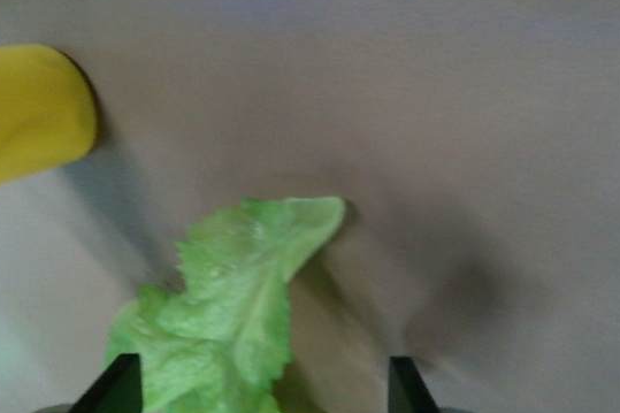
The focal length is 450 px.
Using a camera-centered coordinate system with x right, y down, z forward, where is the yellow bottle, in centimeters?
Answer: -9.6, -3.2, 14.7
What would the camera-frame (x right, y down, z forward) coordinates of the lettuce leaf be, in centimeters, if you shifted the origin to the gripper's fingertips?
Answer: -2.2, -0.8, 0.6
